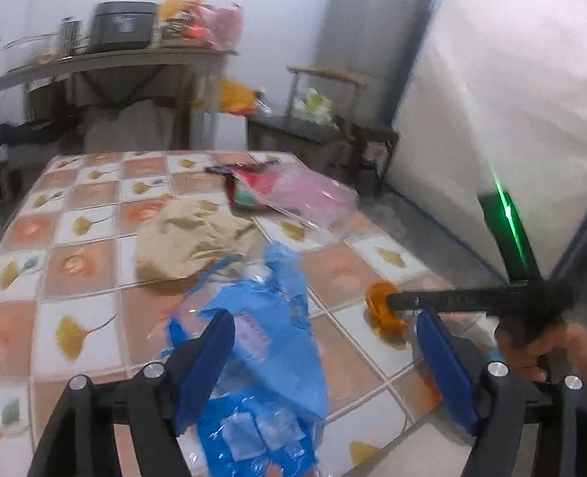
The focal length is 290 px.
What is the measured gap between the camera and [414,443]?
0.180 meters

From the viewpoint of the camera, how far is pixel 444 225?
5.106 ft

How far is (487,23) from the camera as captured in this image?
1095 millimetres

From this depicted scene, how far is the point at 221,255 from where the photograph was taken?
319 millimetres

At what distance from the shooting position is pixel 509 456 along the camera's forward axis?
36mm

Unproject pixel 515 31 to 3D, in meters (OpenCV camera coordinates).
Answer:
(1.211, -1.205, 0.954)

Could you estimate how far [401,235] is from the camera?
143.7 centimetres

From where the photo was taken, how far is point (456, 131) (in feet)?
4.701

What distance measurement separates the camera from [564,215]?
0.910 m

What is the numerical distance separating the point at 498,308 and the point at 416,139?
1817 millimetres

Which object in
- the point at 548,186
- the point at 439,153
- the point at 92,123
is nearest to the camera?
the point at 548,186

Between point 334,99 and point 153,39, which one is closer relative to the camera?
point 153,39

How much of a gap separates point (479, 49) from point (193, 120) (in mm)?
1843

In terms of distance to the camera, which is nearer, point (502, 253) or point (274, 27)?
point (502, 253)

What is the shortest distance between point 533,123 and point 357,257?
1416 millimetres

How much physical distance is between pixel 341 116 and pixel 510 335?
5.370ft

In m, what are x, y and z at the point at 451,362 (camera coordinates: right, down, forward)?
(0.051, 0.041, 0.079)

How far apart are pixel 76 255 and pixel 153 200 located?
0.164 meters

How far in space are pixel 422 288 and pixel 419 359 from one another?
0.379ft

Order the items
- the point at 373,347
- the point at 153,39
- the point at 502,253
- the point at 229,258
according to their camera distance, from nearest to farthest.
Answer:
the point at 502,253 → the point at 373,347 → the point at 229,258 → the point at 153,39

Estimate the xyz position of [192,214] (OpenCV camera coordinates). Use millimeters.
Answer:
(-129, -31, 351)

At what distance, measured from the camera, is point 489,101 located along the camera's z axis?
3.994ft

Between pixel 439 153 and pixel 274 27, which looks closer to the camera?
pixel 439 153
